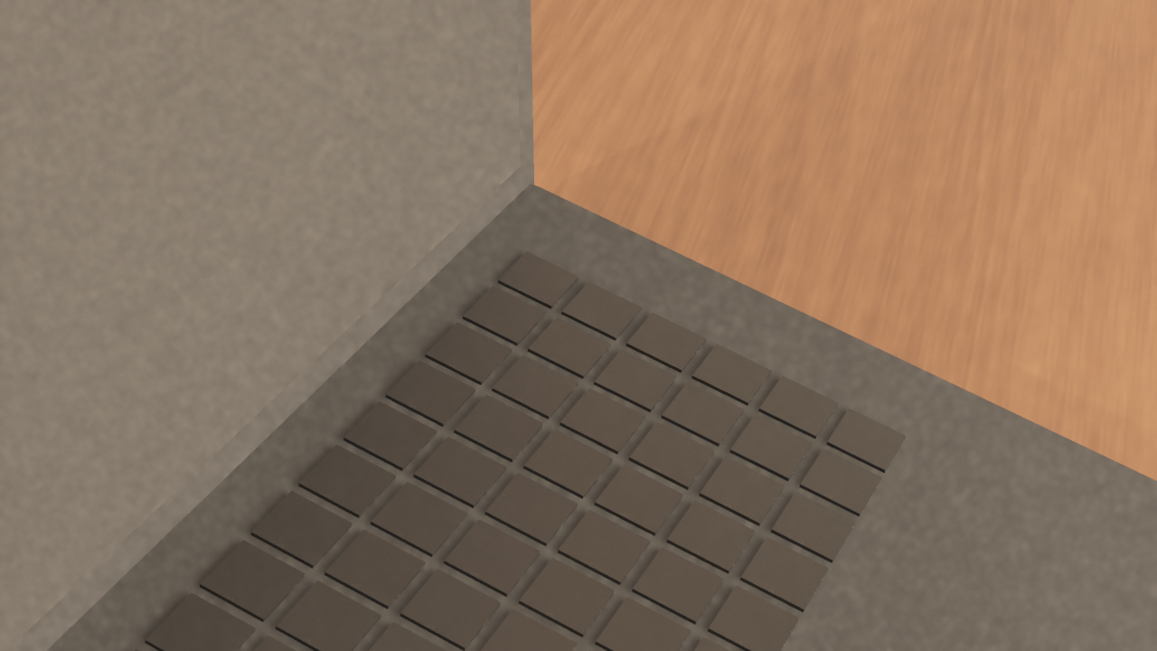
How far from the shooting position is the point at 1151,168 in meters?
0.65

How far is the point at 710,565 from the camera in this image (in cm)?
44.9

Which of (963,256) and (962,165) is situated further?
(962,165)

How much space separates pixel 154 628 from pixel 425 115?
0.15 metres

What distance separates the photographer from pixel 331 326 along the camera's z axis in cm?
46.4

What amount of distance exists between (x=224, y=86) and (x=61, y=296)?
0.195 ft

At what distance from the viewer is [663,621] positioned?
1.415 ft

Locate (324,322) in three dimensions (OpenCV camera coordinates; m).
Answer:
(-0.060, -0.001, 0.461)

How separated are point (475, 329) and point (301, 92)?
92mm

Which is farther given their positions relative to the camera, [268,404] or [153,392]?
[268,404]

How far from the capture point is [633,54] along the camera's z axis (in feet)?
2.09

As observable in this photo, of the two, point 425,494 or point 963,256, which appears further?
point 963,256

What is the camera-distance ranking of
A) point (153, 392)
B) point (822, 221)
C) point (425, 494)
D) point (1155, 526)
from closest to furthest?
point (153, 392), point (425, 494), point (1155, 526), point (822, 221)

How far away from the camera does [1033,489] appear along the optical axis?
49.4 centimetres

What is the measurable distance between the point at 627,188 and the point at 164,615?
22.4 centimetres

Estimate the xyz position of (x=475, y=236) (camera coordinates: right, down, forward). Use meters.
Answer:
(-0.028, -0.024, 0.525)

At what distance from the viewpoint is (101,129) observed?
366mm

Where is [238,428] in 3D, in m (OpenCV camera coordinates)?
(-0.076, 0.023, 0.437)

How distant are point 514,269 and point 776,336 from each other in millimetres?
72

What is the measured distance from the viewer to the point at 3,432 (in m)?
0.36

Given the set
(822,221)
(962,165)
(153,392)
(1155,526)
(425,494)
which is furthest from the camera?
(962,165)

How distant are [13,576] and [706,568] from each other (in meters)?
0.16

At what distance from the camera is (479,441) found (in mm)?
463
